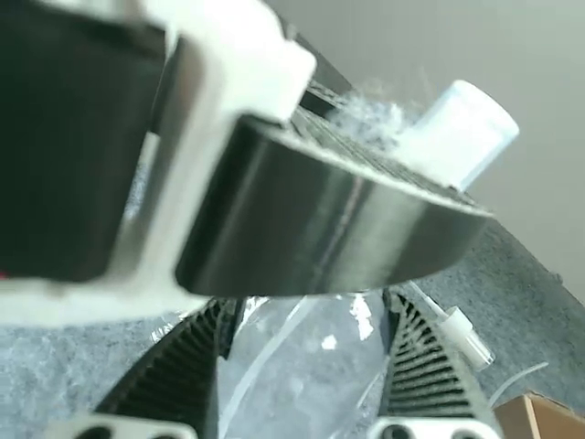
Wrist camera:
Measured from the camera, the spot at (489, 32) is 0.42 m away.
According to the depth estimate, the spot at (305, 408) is 0.11 m from the camera.
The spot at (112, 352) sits 0.19 m from the camera.
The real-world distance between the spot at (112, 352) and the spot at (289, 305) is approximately 0.12 m.
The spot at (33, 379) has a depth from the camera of 0.17 m.
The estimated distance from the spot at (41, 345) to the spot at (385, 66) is 0.45 m.
